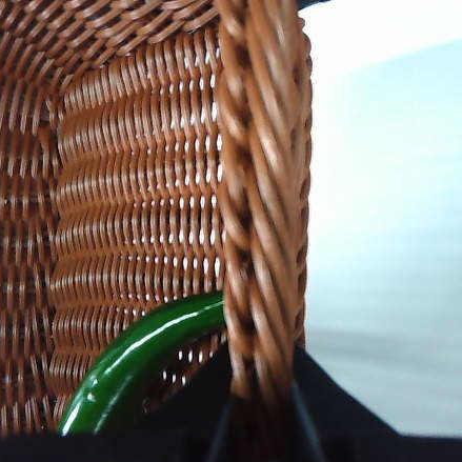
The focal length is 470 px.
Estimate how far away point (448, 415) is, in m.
0.255
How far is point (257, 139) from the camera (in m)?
0.103
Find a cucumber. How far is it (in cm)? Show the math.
Location: (131, 363)
Opposite edges: (116, 337), (154, 376)
Size in pixels = √((154 − 116)² + (376 − 337)²) = 54 px
Physical size ≈ 2.0 cm
Distance from the camera = focal length × physical size / size in pixels = 470 × 2.0 / 54 = 17.4 cm
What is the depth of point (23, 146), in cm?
26.3
